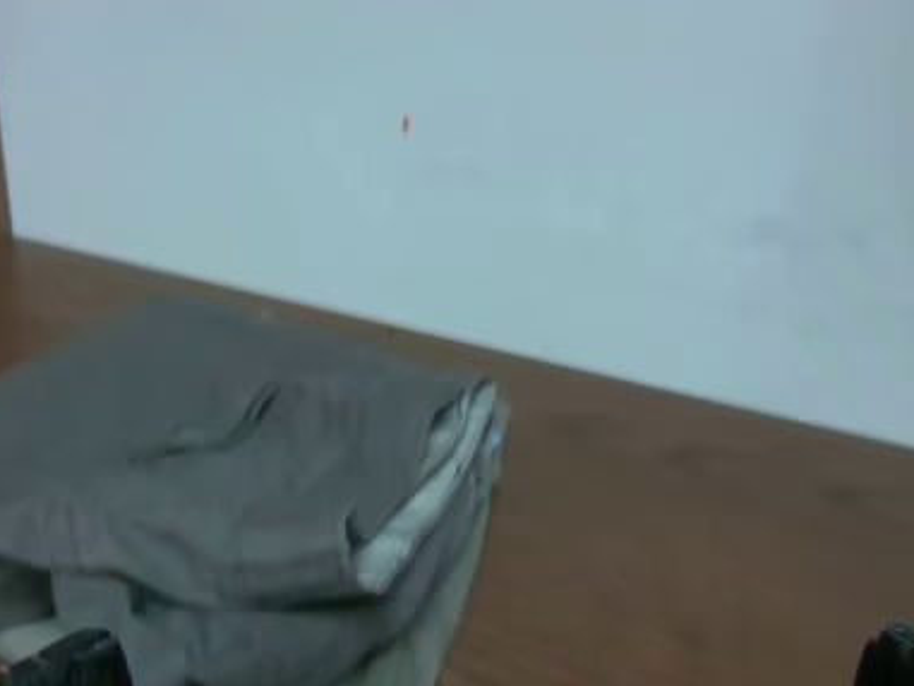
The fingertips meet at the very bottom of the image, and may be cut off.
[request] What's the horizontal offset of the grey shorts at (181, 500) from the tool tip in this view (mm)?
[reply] 120 mm to the left.
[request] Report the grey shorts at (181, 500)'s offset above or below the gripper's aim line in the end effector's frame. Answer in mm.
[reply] 94 mm down.
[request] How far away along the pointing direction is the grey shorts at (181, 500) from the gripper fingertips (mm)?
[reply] 176 mm.
